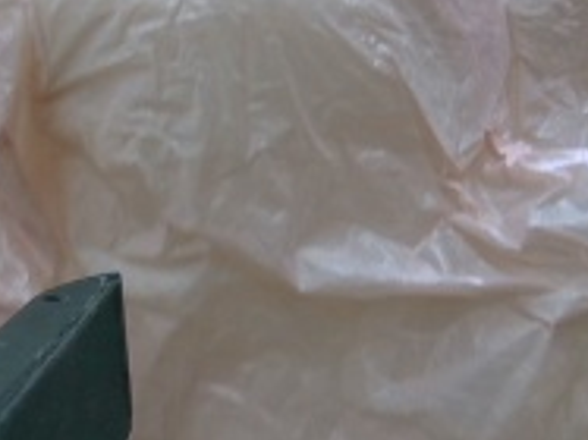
- Camera distance of the spot at (262,205)? Roughly is fine.
- 0.12 m
- Give a pixel on the bag, and its distance along the optical axis in meters.
- (334,205), 0.12 m
- What's the distance to the spot at (303,366) from the camera position? Roughly is fine.
- 0.13 m
